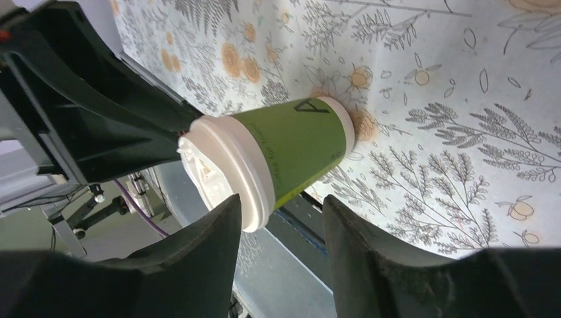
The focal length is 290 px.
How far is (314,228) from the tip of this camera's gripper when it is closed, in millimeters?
218

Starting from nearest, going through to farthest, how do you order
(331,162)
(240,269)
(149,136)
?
(149,136) < (331,162) < (240,269)

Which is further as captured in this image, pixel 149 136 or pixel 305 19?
pixel 305 19

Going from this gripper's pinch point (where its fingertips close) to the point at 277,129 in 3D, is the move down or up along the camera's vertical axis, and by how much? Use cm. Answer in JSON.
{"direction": "up", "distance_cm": 4.0}

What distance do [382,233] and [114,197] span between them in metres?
1.618

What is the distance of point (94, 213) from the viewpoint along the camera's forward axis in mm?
1398

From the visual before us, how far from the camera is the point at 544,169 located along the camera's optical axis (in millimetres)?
154

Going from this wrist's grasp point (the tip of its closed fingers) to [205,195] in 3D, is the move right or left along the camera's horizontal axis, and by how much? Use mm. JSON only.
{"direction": "left", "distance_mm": 58}

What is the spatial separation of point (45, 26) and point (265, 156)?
164mm

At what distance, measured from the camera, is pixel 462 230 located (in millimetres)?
205

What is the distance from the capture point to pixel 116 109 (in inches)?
7.42

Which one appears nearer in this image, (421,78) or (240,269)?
(421,78)

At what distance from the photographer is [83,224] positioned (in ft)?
4.482

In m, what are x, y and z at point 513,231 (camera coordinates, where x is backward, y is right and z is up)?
(-0.179, 0.146, -0.044)

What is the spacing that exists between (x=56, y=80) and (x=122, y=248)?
2.936 m

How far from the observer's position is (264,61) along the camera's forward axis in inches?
11.64

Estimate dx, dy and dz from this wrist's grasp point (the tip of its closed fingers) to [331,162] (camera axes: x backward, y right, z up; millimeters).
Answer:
(-76, 38, 18)

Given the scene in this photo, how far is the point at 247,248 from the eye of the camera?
22.34 inches

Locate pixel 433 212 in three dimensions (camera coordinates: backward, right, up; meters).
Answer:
(-0.217, 0.115, -0.039)

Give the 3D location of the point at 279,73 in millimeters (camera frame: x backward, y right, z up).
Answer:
(-287, -4, 89)

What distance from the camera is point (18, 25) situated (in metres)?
0.156

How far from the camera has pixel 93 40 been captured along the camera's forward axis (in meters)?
0.201

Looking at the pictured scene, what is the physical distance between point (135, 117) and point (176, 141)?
3.2cm

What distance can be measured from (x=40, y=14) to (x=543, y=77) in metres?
0.286

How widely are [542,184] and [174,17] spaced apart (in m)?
0.448

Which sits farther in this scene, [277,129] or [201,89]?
[201,89]

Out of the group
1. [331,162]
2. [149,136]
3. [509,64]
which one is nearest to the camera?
[509,64]
